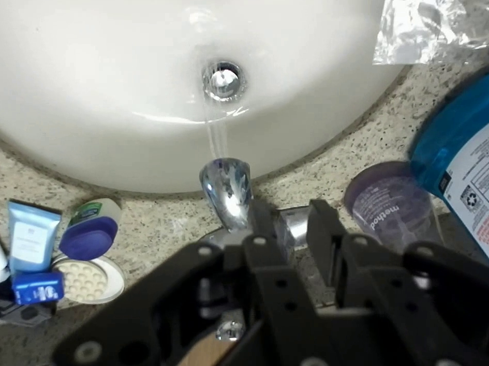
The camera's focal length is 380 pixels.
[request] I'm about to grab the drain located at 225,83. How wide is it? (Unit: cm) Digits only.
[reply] 4.9
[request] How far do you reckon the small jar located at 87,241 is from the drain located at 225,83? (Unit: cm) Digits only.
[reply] 23.4
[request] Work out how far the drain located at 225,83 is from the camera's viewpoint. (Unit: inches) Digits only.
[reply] 17.5
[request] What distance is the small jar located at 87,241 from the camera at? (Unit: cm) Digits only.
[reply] 35.0
